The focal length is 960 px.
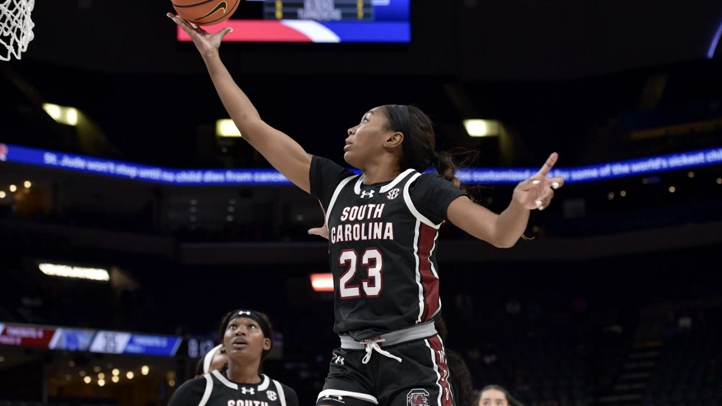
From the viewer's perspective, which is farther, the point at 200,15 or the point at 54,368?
the point at 54,368

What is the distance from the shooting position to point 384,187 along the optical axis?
361 cm

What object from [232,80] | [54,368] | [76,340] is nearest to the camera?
[232,80]

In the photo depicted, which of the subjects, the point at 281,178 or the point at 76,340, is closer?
the point at 76,340

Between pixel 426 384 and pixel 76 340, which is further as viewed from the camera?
pixel 76 340

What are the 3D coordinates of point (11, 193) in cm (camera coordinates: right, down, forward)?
(-939, -26, 2586)

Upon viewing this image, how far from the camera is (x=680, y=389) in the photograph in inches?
775

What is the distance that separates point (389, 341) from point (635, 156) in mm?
22677

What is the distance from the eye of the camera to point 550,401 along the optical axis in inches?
793

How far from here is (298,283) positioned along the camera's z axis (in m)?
27.6

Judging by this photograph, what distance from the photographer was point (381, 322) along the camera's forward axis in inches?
134

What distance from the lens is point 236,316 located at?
582 centimetres

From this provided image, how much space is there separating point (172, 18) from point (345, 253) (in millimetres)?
1277

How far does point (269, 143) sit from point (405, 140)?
0.54 metres

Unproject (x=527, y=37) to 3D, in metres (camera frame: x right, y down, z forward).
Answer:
(4.18, -4.15, 24.11)

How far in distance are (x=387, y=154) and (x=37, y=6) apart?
70.9 feet

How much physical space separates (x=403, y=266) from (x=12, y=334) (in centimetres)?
1803

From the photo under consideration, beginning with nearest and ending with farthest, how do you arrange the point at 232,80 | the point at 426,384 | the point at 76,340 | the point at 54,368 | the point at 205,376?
the point at 426,384
the point at 232,80
the point at 205,376
the point at 76,340
the point at 54,368

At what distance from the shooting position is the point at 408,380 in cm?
336

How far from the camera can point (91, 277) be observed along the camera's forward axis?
26.4 m

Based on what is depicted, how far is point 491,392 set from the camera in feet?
19.8

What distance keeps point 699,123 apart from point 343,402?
23091 millimetres

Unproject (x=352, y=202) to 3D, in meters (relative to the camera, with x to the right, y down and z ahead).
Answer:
(-0.03, 0.00, 3.61)
